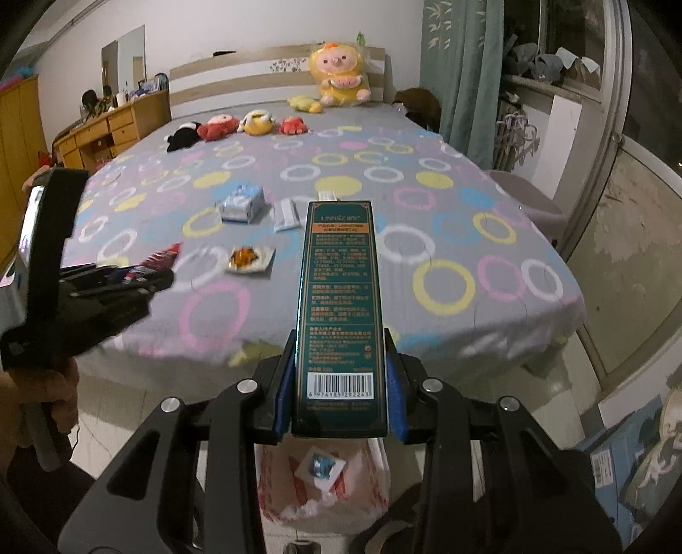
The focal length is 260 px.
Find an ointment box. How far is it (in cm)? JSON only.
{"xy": [339, 397], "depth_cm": 8.7}
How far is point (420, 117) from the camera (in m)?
1.451
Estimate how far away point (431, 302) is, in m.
0.343
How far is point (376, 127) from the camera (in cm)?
107.5
